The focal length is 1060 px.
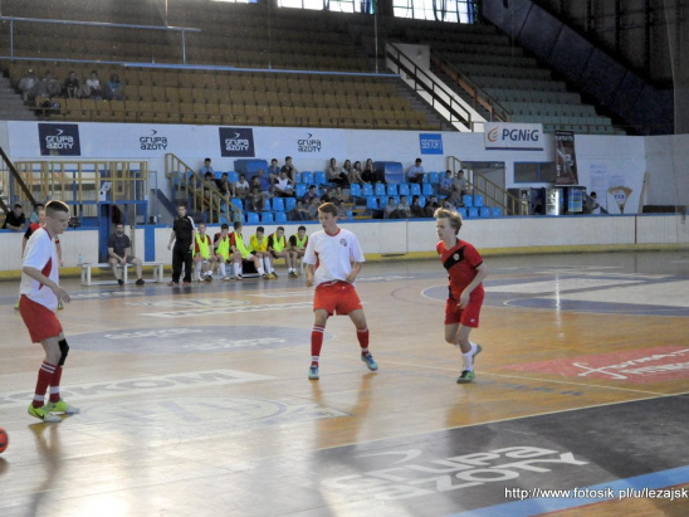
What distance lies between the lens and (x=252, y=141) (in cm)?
3731

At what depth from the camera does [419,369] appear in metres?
12.4

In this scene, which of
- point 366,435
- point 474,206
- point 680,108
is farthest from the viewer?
point 474,206

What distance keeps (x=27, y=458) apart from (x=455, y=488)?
3.37m

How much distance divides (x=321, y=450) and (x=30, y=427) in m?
2.83

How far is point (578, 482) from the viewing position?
7.02 m

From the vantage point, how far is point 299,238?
30315 mm

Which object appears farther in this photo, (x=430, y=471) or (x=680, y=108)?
(x=680, y=108)

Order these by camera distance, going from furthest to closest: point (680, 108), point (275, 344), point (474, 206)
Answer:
point (474, 206), point (680, 108), point (275, 344)

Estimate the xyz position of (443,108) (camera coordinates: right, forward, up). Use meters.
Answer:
(4.24, 45.62, 6.43)

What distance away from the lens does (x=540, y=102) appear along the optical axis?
159ft

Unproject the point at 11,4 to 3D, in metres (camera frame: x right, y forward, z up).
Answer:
(-11.40, 36.24, 8.71)

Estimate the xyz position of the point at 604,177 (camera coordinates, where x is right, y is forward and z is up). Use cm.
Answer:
(1142, 4679, 354)

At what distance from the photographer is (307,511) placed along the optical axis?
6474 mm

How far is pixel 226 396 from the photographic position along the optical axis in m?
10.7

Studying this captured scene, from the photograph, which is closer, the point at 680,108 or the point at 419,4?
the point at 680,108

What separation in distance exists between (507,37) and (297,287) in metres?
30.7

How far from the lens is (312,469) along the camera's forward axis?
7553mm

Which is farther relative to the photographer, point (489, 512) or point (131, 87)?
point (131, 87)

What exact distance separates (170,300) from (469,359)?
12.2 meters

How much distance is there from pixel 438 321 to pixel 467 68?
32.1 metres

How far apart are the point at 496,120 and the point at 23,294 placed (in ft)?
123

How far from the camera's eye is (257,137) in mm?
37435
